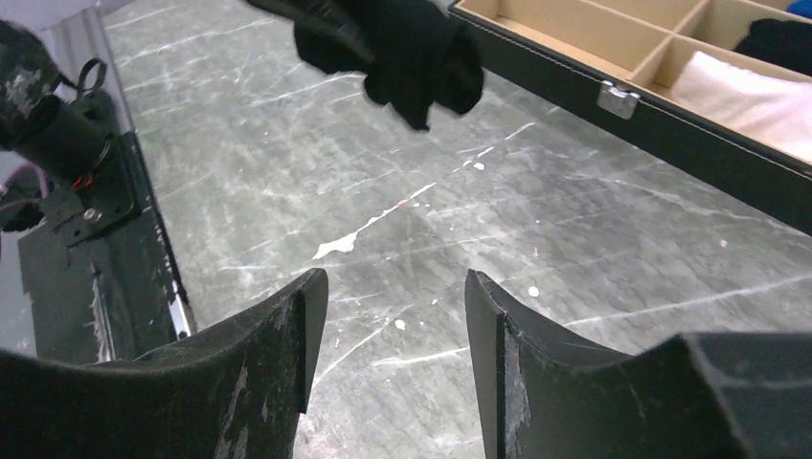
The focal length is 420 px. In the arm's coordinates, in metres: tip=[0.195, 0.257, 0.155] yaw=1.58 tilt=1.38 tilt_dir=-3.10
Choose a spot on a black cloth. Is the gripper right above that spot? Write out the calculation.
Black cloth: pixel (777, 43)
Spot straight below the gripper: (445, 361)
Gap right in the image: about 0.247 m
Gap up in the image: about 0.195 m
Image right, in the arm's axes = (cos(yaw), sin(yaw)) = (cos(1.58), sin(1.58)) = (-0.009, 1.000)
Image up, in the arm's axes = (-sin(yaw), cos(yaw)) = (-1.000, -0.009)
Move = gap right * image right + gap up * image up = 0.247 * (-0.009, 1.000) + 0.195 * (-1.000, -0.009) = (-0.197, 0.245) m
Goal = tip + move = (0.195, 0.257) + (-0.197, 0.245) = (-0.002, 0.502) m
Length of the move = sqrt((-0.197)^2 + 0.245^2) = 0.314 m
Lined up (within 0.02 m)? 0.314 >= 0.02, so no
